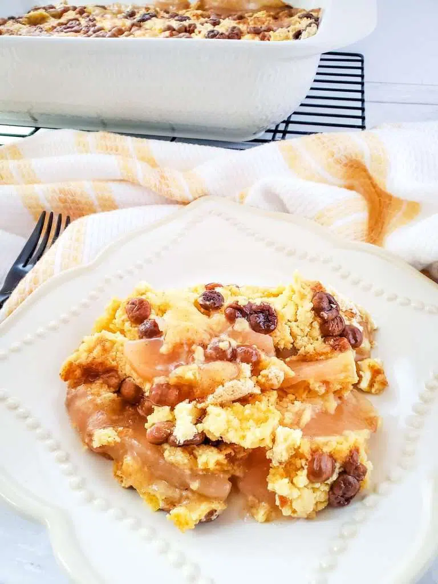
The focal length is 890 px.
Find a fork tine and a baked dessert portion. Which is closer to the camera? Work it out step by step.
Fork tine: pixel (31, 241), depth ~ 47.1 cm
Baked dessert portion: pixel (231, 398), depth ~ 34.0 cm
Comparison: 34.0 < 47.1
Answer: baked dessert portion
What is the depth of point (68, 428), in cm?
35.6
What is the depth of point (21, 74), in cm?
54.1
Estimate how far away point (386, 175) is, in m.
0.469
